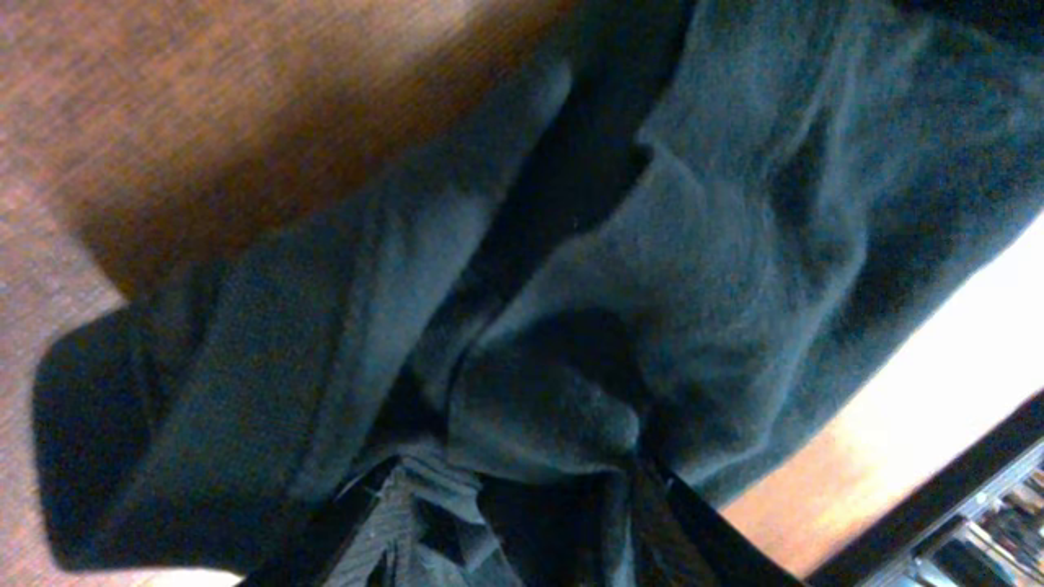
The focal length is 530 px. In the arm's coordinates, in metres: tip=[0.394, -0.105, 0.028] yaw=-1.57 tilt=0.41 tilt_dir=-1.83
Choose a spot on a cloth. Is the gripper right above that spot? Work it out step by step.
Cloth: pixel (767, 176)
Going straight down, the gripper lands at: (508, 462)
Gap right in the picture ≈ 0.065 m
Gap up in the picture ≈ 0.042 m
Picture right, in the arm's axes = (cos(yaw), sin(yaw)) = (cos(-1.57), sin(-1.57)) = (0.001, -1.000)
Picture up, in the arm's axes = (-sin(yaw), cos(yaw)) = (1.000, 0.001)
Move = gap right × picture right + gap up × picture up = 0.065 × (0.001, -1.000) + 0.042 × (1.000, 0.001) = (0.042, -0.065) m
New position = tip + move = (0.394, -0.105) + (0.042, -0.065) = (0.436, -0.170) m
Length of the move = √(0.042² + (-0.065)²) = 0.077 m
Lined up (within 0.02 m)? 0.077 ≥ 0.02, so no
